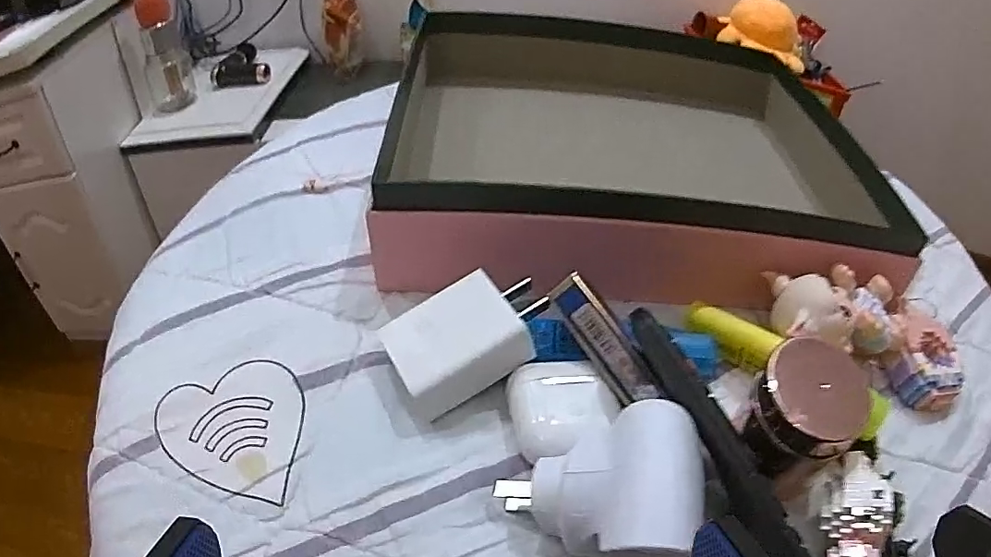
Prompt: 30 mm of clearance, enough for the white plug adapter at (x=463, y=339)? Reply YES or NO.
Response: NO

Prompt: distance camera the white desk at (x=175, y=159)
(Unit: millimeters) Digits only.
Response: 950

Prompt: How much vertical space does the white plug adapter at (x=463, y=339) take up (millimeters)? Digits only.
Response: 26

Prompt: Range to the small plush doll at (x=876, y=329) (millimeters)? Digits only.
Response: 206

